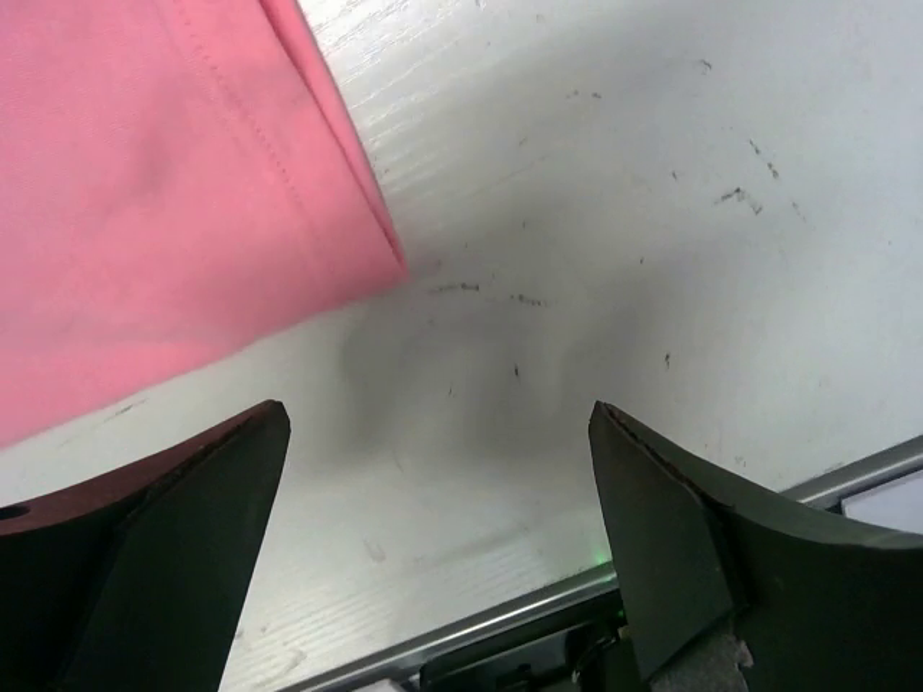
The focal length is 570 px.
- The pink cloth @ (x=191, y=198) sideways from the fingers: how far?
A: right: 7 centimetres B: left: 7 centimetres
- B
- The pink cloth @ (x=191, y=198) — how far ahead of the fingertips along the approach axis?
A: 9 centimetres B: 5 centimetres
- B
